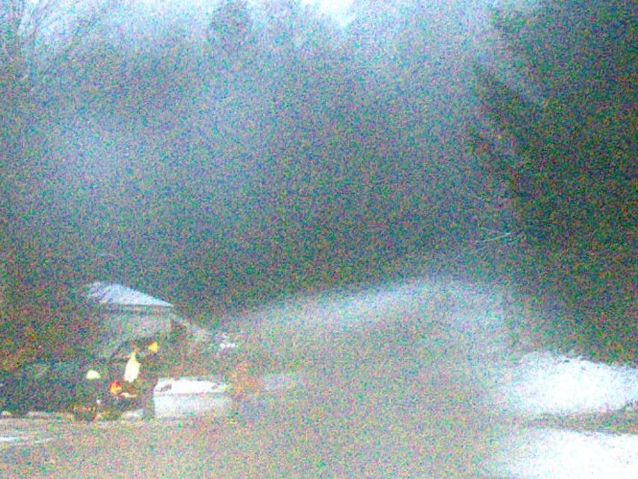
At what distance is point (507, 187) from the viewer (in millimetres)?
39336

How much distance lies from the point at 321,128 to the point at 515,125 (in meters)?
29.9

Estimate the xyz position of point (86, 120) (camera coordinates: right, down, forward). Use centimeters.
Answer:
(-665, -324, 4434)

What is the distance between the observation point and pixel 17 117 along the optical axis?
4135 cm

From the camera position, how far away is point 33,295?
137ft

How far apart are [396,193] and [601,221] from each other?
1229 inches

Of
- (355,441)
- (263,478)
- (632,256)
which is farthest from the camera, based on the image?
(632,256)

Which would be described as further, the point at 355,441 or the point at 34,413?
the point at 34,413

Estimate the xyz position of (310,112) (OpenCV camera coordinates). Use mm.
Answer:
(-419, -5303, 69032)

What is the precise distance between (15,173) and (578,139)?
14.7 meters

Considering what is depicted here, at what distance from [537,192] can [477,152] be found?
1.77 m

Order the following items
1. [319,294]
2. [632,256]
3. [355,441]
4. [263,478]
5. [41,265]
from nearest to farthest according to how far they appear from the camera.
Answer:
[263,478] < [355,441] < [632,256] < [41,265] < [319,294]

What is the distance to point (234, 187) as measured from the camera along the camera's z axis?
224 feet

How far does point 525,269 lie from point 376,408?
626 cm

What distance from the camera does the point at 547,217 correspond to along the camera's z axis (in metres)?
39.4

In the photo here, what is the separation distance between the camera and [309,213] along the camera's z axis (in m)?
69.0

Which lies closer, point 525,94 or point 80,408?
point 80,408

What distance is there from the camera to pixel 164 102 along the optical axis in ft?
140

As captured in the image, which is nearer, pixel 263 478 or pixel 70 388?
pixel 263 478

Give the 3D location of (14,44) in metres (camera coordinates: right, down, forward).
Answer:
(-7.19, -4.39, 36.63)

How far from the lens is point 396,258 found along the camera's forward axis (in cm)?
6819

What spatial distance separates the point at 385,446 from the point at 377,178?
1568 inches

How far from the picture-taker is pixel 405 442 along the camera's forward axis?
29.7 metres
